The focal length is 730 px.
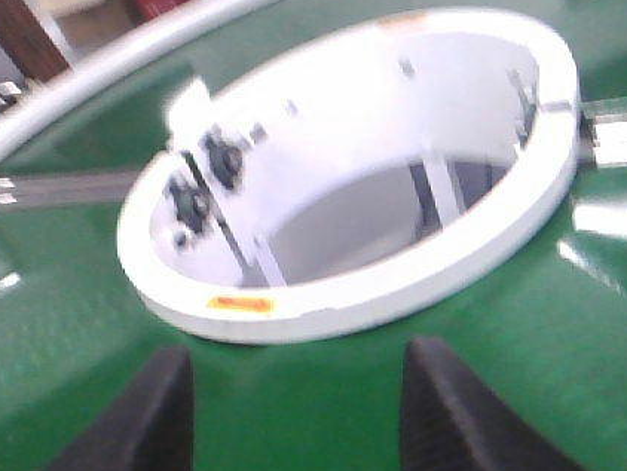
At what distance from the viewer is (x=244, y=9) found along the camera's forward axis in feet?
5.275

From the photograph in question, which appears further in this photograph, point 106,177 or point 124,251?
point 106,177

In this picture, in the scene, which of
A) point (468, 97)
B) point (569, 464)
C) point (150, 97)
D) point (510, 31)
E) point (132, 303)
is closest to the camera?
point (569, 464)

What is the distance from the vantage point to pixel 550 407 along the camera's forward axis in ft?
1.805

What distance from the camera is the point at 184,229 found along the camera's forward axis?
0.979m

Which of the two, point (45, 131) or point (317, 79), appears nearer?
point (317, 79)

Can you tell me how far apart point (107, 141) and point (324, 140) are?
1.274 feet

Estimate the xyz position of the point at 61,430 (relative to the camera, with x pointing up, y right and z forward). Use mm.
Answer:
(-185, -240, 703)

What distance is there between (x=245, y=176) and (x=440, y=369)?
103.9cm

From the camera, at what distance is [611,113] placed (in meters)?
0.832

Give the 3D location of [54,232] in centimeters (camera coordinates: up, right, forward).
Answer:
(0.4, -37.5, 105.4)

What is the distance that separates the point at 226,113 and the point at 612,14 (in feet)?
1.854

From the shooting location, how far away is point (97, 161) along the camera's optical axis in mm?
1214

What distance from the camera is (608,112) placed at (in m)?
0.837

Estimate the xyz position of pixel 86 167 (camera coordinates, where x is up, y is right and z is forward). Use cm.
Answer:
(11.4, -37.8, 121.1)

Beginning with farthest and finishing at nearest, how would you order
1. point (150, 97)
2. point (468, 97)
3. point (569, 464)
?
point (150, 97) → point (468, 97) → point (569, 464)

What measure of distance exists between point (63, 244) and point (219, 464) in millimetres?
519

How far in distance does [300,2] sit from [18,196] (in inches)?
27.92

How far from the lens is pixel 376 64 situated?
1.144 meters

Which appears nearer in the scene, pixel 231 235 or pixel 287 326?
pixel 287 326

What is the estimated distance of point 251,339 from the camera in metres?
0.703

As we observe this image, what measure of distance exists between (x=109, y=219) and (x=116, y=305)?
0.223 metres

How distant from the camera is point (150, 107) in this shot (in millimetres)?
1337
